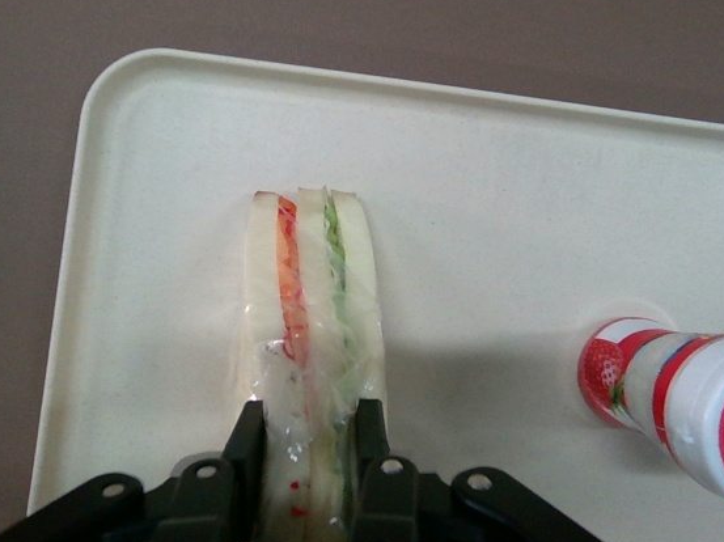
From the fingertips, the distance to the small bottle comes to 121 millimeters.
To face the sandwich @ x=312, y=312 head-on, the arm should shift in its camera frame up.
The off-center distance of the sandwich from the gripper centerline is 2 millimeters to the right.
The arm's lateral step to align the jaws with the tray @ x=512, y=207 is 89 millimeters to the right.
